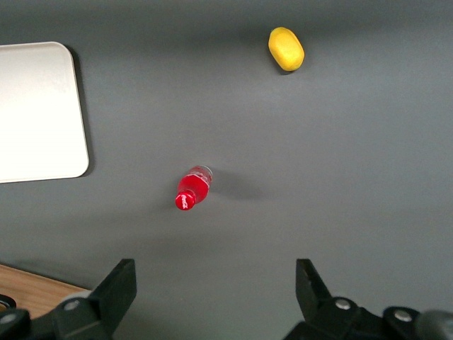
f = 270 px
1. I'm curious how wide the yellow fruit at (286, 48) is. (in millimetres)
55 mm
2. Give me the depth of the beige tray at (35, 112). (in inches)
22 in
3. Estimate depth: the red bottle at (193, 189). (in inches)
17 in
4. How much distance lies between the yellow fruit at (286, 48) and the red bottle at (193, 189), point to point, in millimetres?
303 mm
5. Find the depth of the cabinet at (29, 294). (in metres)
0.56 m
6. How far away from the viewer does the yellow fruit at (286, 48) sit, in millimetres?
491 mm
